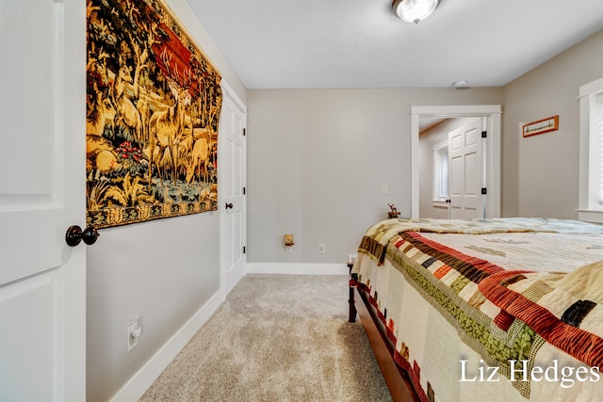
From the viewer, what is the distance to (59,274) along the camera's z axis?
71cm

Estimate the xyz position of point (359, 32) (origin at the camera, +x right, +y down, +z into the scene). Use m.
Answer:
(0.47, -1.37, 2.05)

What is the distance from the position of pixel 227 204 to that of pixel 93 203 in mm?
1545

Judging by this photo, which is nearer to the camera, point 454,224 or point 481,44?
point 454,224

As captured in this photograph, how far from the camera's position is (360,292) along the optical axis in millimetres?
1718

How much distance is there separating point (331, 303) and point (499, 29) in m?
2.67

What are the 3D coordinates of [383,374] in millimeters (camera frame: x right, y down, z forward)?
(382, 804, 1168)

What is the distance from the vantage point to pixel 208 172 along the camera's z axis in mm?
2035

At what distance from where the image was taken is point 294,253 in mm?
3225

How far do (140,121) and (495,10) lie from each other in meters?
2.44

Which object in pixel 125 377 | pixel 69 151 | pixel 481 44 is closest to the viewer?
pixel 69 151

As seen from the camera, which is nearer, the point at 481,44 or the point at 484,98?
the point at 481,44

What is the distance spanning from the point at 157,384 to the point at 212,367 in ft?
0.90

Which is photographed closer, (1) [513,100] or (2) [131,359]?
(2) [131,359]

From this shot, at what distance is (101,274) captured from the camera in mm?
1050

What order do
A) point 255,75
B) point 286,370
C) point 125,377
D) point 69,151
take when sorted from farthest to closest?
point 255,75, point 286,370, point 125,377, point 69,151

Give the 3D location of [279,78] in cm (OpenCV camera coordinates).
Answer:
(-26, -141, 291)

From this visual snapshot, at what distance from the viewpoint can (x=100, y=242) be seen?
1.04 meters

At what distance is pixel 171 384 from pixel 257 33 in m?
2.49

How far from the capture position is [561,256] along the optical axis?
0.80m

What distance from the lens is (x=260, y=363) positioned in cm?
148

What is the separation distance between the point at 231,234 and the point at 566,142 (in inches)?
130

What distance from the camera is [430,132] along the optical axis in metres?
5.07
